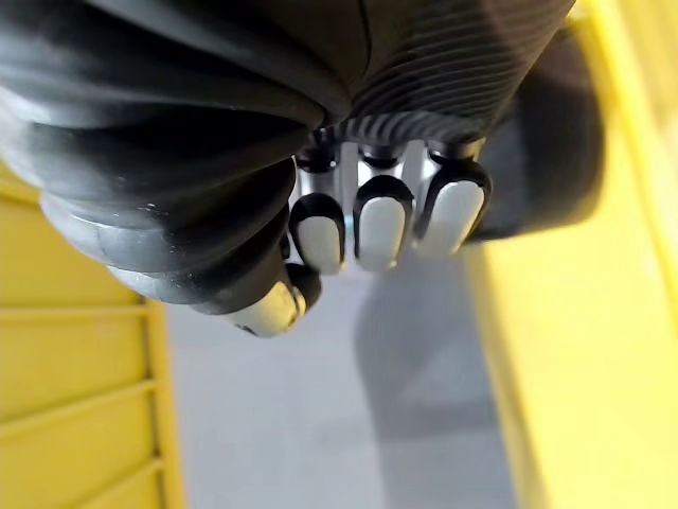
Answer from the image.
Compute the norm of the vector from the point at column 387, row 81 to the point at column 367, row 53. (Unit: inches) 0.6 inches
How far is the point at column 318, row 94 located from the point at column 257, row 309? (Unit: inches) 2.5 inches
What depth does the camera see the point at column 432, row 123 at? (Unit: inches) 3.6 inches
